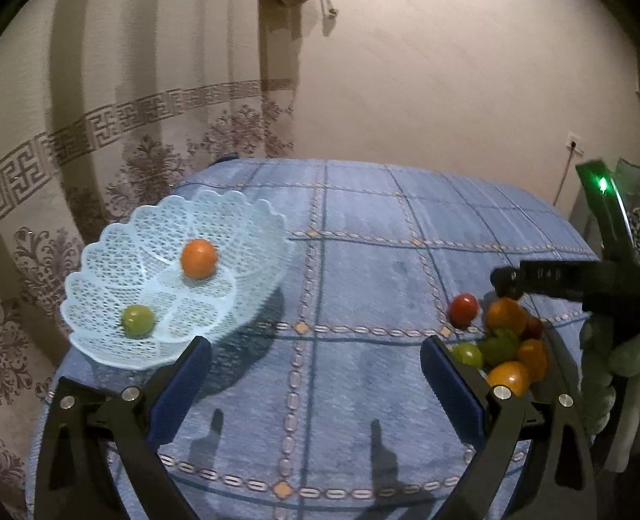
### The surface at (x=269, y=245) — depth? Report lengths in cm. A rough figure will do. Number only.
23

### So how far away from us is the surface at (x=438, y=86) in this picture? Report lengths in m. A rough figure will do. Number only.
0.85

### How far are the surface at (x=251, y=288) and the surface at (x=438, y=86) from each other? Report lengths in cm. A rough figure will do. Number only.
115

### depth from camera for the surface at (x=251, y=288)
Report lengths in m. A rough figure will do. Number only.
0.22

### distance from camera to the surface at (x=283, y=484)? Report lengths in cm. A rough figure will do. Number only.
11

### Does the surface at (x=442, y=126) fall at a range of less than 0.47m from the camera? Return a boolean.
False

